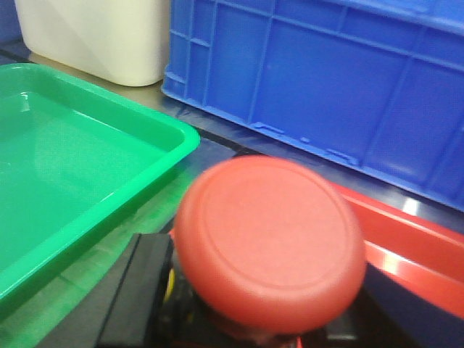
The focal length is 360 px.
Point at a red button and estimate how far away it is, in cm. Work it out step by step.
Position in the image: (270, 244)
Edge pixels: (177, 213), (363, 275)
Span in pixels = √((363 - 177)² + (275 - 213)²) = 196 px
Real span ≈ 4.0 cm
Depth = focal length · real span / span in pixels = 360 · 4.0 / 196 = 7.3 cm
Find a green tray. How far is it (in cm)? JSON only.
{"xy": [83, 148], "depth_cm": 35.1}
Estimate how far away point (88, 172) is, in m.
0.322
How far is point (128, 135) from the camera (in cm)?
38.0
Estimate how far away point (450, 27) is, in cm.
28.5
